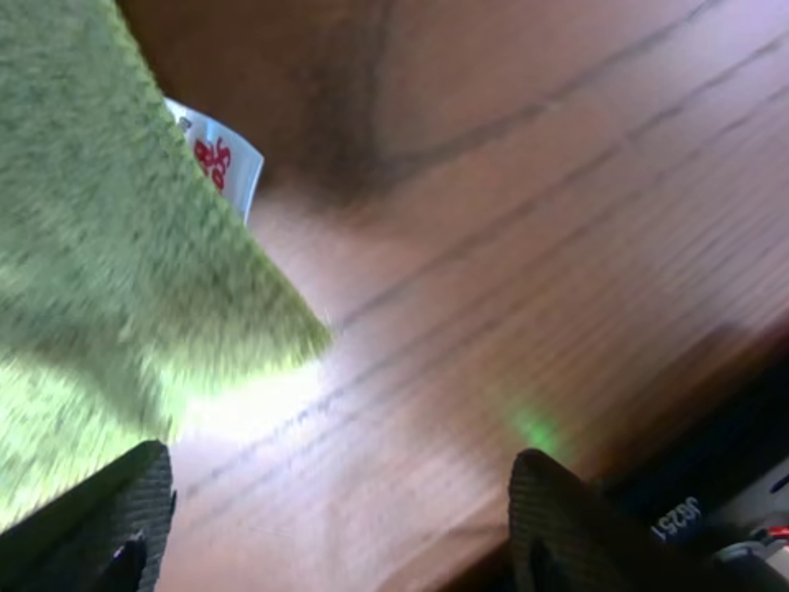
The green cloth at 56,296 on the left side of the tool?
Yep.
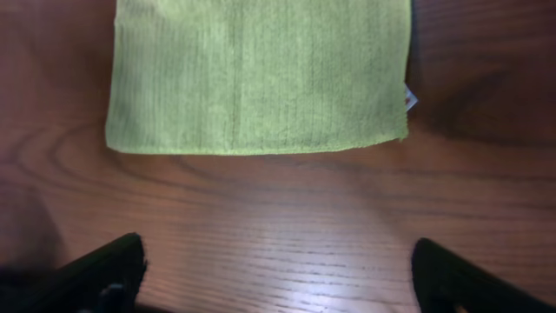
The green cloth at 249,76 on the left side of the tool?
Yep.
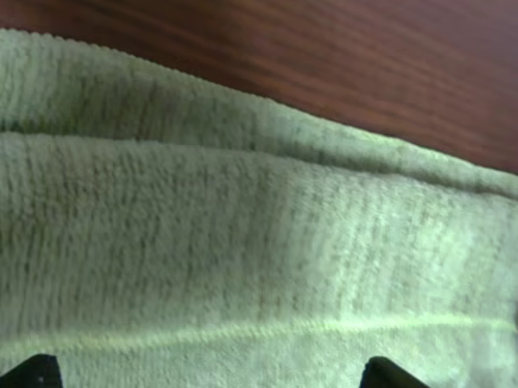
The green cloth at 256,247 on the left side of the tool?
Nope.
